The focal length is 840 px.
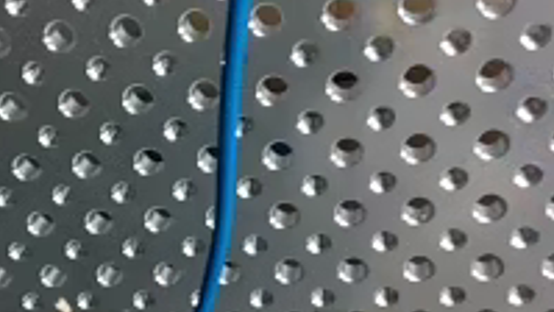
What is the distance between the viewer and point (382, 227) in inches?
10.17

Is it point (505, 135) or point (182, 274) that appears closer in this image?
point (505, 135)

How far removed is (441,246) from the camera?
0.259 m

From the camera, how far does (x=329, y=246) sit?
263 millimetres

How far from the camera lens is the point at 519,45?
0.766ft

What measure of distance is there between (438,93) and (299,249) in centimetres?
6.4

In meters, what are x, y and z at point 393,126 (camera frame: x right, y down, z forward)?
(0.033, -0.008, 0.245)

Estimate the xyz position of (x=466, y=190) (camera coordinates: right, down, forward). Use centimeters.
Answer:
(5.5, 1.0, 25.1)

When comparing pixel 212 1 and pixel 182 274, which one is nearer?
pixel 212 1

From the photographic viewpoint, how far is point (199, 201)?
0.260m

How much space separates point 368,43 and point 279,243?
0.068 metres

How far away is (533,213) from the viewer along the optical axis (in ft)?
0.826

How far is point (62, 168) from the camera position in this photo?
0.259 meters

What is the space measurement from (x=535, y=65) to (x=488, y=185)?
36 millimetres

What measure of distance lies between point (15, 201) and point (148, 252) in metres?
0.046

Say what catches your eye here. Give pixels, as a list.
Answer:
- blue cable (229,137)

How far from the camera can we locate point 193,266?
0.883ft
